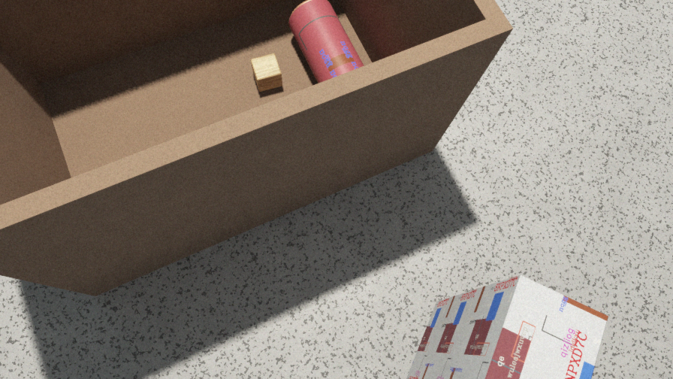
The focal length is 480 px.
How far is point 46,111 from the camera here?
512 mm

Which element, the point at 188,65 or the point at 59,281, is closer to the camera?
the point at 59,281

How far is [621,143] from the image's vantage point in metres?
0.554

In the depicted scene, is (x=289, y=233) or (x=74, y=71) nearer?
(x=289, y=233)

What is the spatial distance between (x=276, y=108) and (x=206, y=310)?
10.12 inches

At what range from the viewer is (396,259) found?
0.497 metres

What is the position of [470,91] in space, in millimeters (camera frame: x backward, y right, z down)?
(-408, 114, -83)

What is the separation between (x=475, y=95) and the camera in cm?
56.2

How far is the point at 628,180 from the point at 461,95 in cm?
26.8

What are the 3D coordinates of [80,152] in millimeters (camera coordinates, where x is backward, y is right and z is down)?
(-509, -272, -39)

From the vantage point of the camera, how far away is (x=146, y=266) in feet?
1.487

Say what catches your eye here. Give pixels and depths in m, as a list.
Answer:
- block (267, 72): 0.520 m

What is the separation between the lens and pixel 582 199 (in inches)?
20.86

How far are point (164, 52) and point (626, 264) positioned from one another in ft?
1.840

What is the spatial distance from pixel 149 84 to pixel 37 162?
154 mm

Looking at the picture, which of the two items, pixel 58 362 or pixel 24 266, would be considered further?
pixel 58 362

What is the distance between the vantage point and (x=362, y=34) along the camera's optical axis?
557 millimetres

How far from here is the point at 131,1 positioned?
0.482 meters
